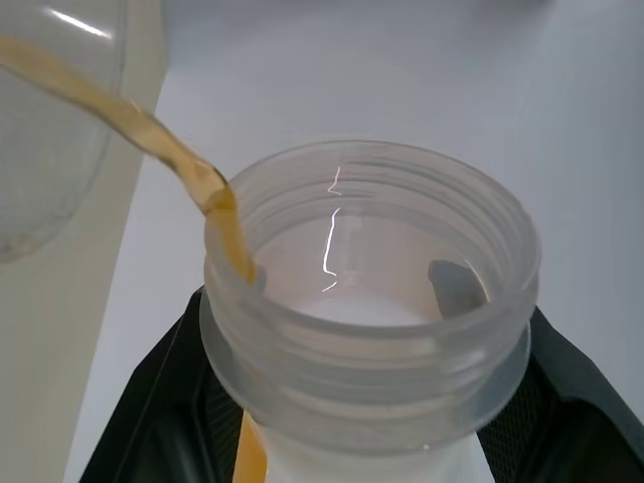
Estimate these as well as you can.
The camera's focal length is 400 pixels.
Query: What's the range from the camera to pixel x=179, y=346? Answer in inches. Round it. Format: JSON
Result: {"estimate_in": 3}
